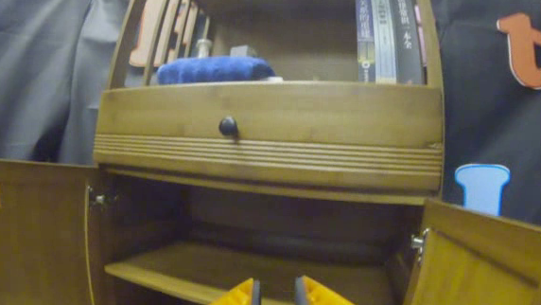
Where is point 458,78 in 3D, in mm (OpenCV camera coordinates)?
(496, -224, 671)

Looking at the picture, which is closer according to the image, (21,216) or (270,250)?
(21,216)

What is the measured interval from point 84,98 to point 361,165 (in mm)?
743

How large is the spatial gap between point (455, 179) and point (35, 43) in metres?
1.203

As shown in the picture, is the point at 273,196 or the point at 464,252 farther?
the point at 273,196

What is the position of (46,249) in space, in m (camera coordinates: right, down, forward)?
(-0.327, 0.160, 0.334)

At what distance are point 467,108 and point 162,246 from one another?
0.832 meters

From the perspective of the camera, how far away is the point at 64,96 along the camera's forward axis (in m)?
0.685

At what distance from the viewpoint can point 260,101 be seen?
0.364 metres

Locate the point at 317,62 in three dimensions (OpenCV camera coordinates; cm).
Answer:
(11.1, -24.0, 68.3)

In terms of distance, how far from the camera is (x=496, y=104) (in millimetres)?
628

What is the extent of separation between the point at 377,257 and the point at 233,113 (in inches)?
18.88

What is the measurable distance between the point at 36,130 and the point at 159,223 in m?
0.435

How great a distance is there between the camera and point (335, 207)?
0.632 metres

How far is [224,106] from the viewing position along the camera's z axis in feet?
1.227

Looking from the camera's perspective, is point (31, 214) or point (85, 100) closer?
point (31, 214)

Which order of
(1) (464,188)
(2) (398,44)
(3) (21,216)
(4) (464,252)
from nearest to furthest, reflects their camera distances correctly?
(4) (464,252) < (3) (21,216) < (2) (398,44) < (1) (464,188)

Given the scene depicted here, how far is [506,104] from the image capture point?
0.616m

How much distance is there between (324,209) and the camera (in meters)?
0.637

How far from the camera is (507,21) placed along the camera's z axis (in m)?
0.617

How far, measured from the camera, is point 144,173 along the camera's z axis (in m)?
0.410

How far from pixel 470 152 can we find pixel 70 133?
1.042 metres

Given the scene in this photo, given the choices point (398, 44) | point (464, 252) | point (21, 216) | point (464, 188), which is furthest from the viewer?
point (464, 188)
